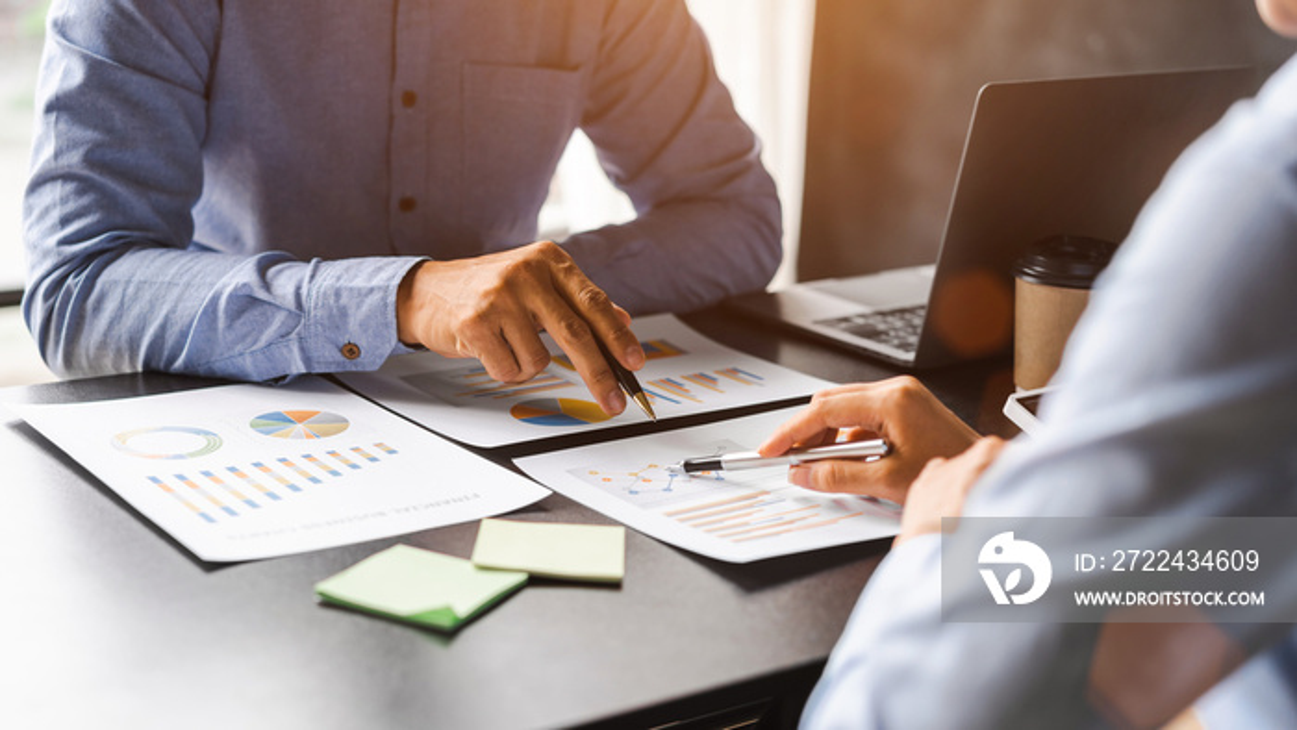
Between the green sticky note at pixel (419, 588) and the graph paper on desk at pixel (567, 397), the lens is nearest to the green sticky note.
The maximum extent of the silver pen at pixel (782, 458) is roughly 127 millimeters.
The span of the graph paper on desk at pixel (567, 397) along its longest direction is 317 millimeters.
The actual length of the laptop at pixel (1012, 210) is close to 352 millimeters.
